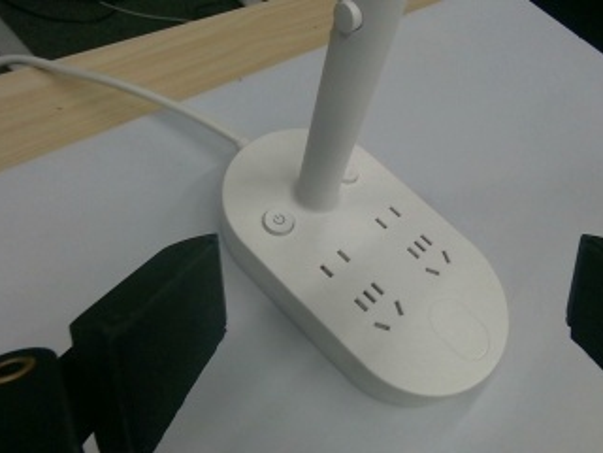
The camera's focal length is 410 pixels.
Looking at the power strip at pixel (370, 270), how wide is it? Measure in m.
About 0.100 m, judging by the image.
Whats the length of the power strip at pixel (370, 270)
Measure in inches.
It's 6.8 in long.
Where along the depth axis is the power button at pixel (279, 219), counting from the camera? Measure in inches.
8.2 in or so.
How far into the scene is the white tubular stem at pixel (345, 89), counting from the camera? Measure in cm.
It's about 15.6 cm away.
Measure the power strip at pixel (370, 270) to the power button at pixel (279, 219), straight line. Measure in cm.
Approximately 5.3 cm.
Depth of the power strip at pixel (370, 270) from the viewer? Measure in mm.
Approximately 210 mm.
